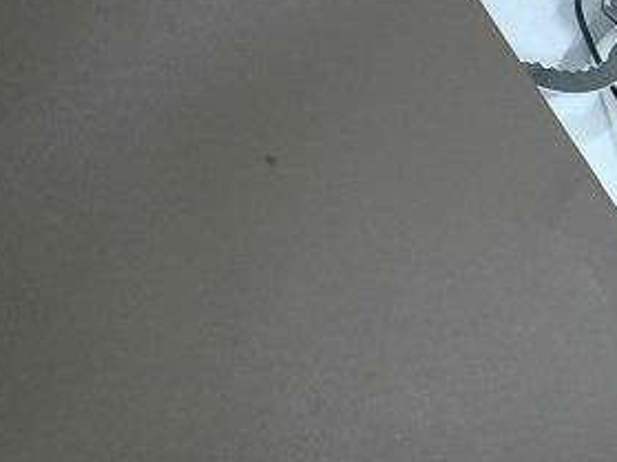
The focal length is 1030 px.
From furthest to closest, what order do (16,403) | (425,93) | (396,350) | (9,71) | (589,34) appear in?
(589,34) > (425,93) > (396,350) > (9,71) > (16,403)

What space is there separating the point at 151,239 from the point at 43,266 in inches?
1.21

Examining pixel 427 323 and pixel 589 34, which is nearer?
pixel 427 323

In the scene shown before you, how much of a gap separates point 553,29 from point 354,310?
1.014 ft

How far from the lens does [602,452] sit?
350mm

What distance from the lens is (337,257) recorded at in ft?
1.016

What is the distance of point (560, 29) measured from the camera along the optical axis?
1.850 feet

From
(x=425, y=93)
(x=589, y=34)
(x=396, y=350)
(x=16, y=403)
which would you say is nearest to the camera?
(x=16, y=403)

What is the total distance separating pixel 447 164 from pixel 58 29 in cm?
13.3

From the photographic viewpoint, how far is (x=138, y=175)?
280 millimetres

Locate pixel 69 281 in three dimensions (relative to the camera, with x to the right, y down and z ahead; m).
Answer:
(-0.060, 0.013, 0.262)

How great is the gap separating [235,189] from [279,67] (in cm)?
4.4

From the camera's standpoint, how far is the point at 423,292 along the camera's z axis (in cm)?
32.5

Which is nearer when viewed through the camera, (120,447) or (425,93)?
(120,447)

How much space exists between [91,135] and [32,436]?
8.0 cm

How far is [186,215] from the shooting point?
286 millimetres

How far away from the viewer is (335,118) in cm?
32.3

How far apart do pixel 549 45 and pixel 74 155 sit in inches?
13.78

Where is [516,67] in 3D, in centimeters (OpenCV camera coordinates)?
(7.5, -5.9, 37.4)

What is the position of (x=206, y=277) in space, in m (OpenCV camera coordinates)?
(-0.028, 0.013, 0.284)

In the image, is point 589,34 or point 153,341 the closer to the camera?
point 153,341

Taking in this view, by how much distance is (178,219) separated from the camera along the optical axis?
284mm

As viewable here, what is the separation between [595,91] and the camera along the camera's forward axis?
56.7 centimetres
